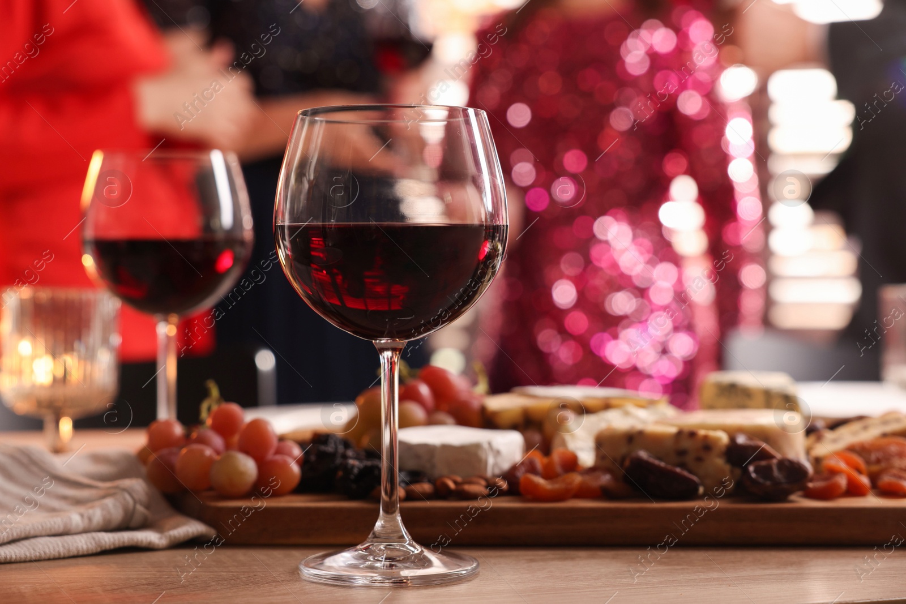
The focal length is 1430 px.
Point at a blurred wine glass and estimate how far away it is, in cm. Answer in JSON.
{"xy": [167, 238], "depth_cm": 85.9}
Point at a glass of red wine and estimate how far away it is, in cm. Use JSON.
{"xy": [389, 268], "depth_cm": 62.8}
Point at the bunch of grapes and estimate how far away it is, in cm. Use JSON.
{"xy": [220, 455], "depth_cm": 73.8}
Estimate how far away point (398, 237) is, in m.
0.622
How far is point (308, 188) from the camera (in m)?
0.623
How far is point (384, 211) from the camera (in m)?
0.616
